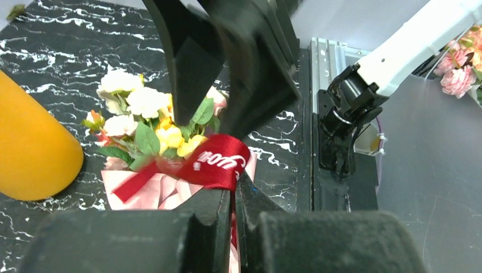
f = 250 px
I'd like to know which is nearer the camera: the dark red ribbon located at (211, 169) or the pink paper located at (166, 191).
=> the dark red ribbon
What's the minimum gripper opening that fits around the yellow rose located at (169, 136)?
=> 3.6 cm
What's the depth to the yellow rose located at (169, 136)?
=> 39.0 cm
